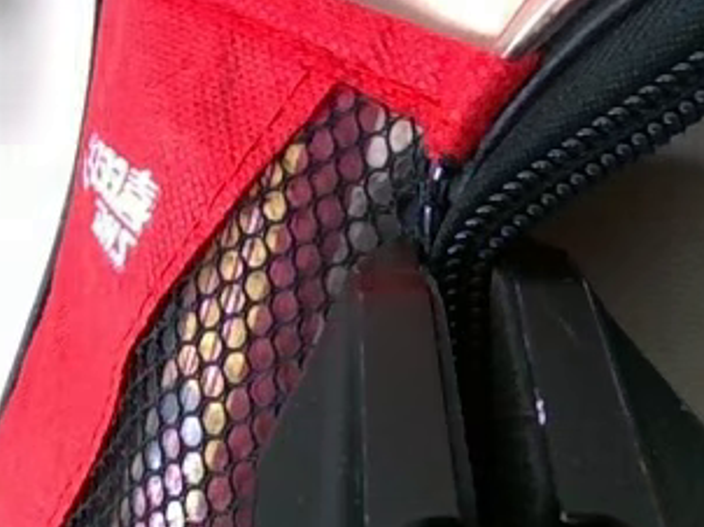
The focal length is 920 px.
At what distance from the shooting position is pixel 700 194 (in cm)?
9.7

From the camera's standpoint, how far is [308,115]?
0.105 meters

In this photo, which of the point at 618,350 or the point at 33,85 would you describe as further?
the point at 33,85

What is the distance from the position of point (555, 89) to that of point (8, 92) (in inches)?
8.69

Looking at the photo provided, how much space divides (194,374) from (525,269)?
0.171 ft

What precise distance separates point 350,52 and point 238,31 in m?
0.023

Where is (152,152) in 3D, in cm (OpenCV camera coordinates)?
(-2.8, -1.6, 13.0)

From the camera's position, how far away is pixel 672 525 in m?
0.063

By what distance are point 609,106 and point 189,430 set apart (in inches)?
2.69

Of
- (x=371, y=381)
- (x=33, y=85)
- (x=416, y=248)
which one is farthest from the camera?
(x=33, y=85)

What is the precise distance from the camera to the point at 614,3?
2.93 inches

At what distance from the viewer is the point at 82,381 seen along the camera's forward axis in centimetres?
14.1

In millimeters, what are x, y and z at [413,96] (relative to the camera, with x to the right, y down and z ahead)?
(6, -17, 91)

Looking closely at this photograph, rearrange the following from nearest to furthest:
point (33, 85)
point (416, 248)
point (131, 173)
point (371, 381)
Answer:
1. point (371, 381)
2. point (416, 248)
3. point (131, 173)
4. point (33, 85)

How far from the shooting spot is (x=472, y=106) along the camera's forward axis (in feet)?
0.276

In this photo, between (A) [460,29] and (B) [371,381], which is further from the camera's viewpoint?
(A) [460,29]

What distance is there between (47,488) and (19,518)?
11 mm

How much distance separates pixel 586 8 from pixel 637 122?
1.1 cm

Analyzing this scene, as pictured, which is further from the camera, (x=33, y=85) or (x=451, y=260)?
(x=33, y=85)

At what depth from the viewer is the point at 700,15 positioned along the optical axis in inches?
2.77

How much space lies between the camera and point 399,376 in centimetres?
6.9

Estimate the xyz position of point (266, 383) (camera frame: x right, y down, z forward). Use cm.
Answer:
(-1.0, 1.4, 10.8)

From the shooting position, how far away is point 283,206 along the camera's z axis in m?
0.107
